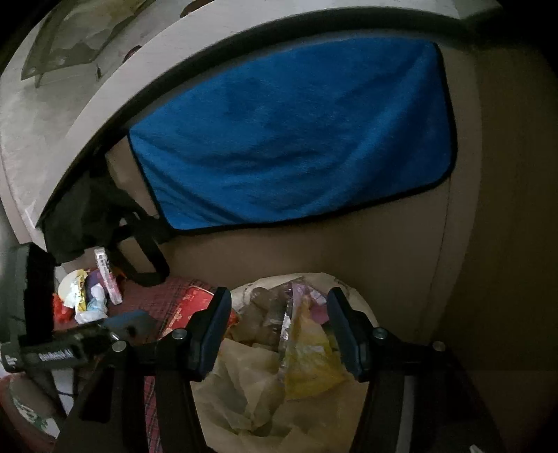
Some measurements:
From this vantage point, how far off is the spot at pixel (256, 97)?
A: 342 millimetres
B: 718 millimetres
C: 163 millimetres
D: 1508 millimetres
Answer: C
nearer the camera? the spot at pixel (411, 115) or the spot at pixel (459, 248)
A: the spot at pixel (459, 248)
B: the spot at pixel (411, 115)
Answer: B
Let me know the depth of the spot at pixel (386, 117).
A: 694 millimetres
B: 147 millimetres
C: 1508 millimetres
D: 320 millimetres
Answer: B
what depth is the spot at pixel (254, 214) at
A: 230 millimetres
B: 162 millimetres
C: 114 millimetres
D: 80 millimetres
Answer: A
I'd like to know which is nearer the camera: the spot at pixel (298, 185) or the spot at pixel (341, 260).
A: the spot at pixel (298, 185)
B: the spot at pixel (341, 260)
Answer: A
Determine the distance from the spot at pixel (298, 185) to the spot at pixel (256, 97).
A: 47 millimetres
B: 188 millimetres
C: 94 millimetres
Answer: C
